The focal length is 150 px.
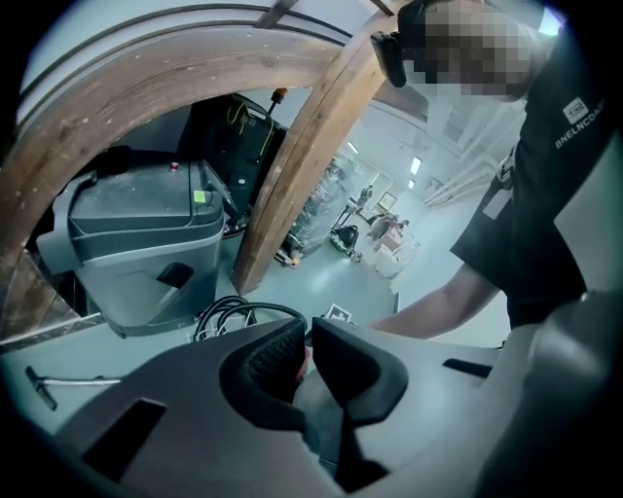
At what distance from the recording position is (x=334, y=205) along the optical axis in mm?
1280

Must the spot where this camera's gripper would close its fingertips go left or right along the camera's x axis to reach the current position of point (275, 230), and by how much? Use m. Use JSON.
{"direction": "left", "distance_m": 0.189}

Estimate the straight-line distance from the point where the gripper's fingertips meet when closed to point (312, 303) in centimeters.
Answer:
129.0

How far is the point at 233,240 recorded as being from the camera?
4.120ft

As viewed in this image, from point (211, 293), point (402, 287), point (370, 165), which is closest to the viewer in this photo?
point (211, 293)

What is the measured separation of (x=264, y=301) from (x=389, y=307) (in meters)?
2.08

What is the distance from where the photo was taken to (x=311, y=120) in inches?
17.25

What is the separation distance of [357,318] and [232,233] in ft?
5.19

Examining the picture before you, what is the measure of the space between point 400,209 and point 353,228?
297.6 centimetres

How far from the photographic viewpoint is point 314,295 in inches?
55.42

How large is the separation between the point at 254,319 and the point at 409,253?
374.8cm

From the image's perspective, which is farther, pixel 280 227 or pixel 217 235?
pixel 280 227

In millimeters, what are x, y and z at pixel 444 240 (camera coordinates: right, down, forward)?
(2276, -125, 2044)

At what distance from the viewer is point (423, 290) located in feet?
5.31

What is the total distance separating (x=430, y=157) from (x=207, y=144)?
388.0 centimetres

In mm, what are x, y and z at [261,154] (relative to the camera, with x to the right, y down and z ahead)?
(-378, -685, 927)

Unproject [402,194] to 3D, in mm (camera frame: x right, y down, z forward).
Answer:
(2818, -1710, 4061)

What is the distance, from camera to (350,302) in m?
1.67

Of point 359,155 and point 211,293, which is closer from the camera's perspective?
point 211,293

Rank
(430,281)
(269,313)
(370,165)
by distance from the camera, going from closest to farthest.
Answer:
1. (269,313)
2. (430,281)
3. (370,165)

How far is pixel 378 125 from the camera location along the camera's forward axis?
2.88 m

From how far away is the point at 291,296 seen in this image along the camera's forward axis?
122.7 centimetres

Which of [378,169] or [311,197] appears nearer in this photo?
[311,197]

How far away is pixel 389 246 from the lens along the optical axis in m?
3.77

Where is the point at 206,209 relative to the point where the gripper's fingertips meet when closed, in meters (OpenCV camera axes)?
(-0.312, -0.163, 0.248)

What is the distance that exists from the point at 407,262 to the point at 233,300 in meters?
3.63

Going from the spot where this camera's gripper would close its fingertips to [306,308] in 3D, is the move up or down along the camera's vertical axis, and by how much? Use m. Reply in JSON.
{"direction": "down", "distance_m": 0.480}
